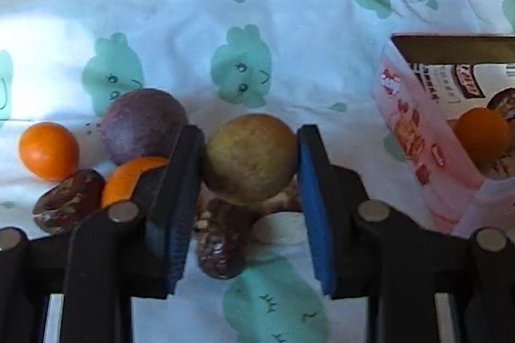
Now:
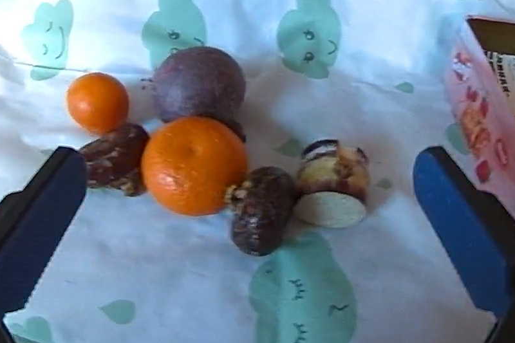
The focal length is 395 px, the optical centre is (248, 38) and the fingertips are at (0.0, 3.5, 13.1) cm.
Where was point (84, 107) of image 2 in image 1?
[38, 157]
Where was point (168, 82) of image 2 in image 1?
[117, 126]
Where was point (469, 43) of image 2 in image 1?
[395, 59]
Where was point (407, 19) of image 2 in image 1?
[333, 43]
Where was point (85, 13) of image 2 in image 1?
[25, 62]
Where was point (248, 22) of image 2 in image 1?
[182, 60]
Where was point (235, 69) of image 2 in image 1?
[177, 107]
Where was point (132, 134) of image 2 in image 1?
[89, 179]
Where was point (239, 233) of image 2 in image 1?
[206, 261]
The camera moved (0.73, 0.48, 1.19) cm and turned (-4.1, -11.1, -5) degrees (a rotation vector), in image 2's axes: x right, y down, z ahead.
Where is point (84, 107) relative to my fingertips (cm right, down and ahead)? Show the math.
Match in image 1: (38, 157)
Lens distortion: too large to triangulate
Estimated depth ≈ 19.8 cm
Right of the camera ≈ -8.9 cm
Down from the camera ≈ 3.8 cm
From the fingertips = (right, down, depth) − fingertips = (-8.9, 3.8, 19.8) − (0.0, 3.5, 13.1) = (-8.9, 0.3, 6.7) cm
Between the fingers? no
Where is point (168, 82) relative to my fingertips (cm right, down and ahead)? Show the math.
Match in image 1: (117, 126)
Lens distortion: too large to triangulate
Estimated depth ≈ 19.3 cm
Right of the camera = (x − centre x) × depth / focal length = (168 − 248) × 19.3 / 395 = -3.9 cm
Down from the camera = (y − centre y) × depth / focal length = (82 − 38) × 19.3 / 395 = 2.1 cm
From the fingertips = (right, down, depth) − fingertips = (-3.9, 2.1, 19.3) − (0.0, 3.5, 13.1) = (-3.9, -1.4, 6.2) cm
Between the fingers? no
